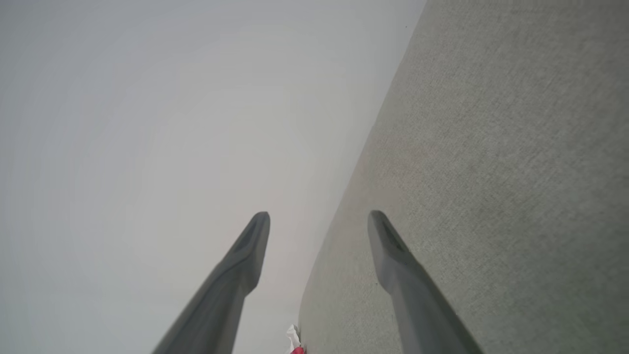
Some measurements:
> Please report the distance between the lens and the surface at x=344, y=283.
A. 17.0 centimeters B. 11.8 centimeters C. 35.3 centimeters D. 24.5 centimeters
C.
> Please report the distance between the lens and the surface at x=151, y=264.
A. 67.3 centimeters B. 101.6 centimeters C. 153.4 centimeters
A.
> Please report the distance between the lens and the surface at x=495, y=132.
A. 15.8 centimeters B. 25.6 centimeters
A.
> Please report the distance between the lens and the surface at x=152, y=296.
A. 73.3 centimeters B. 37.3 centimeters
A.
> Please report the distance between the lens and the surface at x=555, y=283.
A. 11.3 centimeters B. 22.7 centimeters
A.
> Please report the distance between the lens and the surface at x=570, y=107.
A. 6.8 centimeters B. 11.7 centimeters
B.
